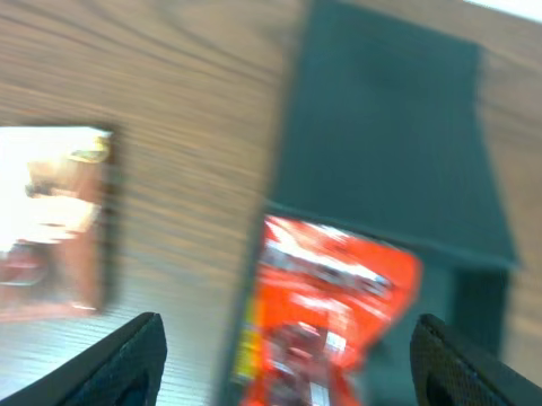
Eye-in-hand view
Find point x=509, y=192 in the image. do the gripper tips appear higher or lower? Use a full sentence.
In the image, the gripper tips appear lower than point x=509, y=192.
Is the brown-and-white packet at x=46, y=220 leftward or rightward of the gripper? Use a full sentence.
From the hand's current position, the brown-and-white packet at x=46, y=220 is to the left.
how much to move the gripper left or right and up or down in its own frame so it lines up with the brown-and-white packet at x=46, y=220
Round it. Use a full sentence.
The alignment correction needed for the brown-and-white packet at x=46, y=220 in the gripper's frame is 0.18 m to the left and 0.06 m down.
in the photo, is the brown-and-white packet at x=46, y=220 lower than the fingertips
No.
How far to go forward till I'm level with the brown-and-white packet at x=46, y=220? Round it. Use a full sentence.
Counting only the direction the gripper points, the brown-and-white packet at x=46, y=220 is ahead of the jaw tips by 0.17 m.
